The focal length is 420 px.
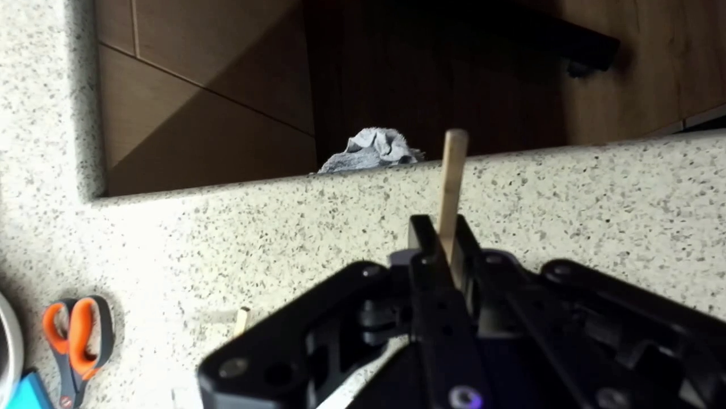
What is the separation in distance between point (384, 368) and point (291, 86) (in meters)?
1.00

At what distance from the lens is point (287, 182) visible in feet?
1.19

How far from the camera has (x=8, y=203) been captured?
0.44 m

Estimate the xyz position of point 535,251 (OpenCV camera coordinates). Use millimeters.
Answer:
(128, 35, 313)

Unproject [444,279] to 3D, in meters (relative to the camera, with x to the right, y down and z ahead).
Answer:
(0.023, 0.021, 0.119)

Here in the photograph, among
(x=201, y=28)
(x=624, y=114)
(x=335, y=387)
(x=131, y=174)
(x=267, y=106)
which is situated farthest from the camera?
(x=624, y=114)

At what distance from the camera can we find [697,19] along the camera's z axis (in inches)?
40.12

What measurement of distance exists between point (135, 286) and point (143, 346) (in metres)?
0.06

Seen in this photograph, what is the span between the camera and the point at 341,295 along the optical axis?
109mm

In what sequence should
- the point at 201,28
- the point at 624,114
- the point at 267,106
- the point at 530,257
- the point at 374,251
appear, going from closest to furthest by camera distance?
the point at 530,257, the point at 374,251, the point at 201,28, the point at 267,106, the point at 624,114

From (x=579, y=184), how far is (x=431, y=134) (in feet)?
2.88

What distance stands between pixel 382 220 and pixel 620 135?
3.214 ft

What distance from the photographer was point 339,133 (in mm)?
1209

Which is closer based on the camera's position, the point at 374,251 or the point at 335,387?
the point at 335,387

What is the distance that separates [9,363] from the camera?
0.40 meters

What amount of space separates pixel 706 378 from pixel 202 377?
0.340ft

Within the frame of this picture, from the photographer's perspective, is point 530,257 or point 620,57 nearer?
point 530,257

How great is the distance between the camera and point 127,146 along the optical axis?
0.50 m

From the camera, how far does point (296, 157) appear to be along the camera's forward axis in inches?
40.01

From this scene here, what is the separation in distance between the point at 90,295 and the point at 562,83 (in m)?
1.12

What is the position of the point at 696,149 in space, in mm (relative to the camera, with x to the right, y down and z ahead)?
(230, -39, 289)

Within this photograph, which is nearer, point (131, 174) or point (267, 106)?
point (131, 174)

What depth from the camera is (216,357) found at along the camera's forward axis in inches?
3.46
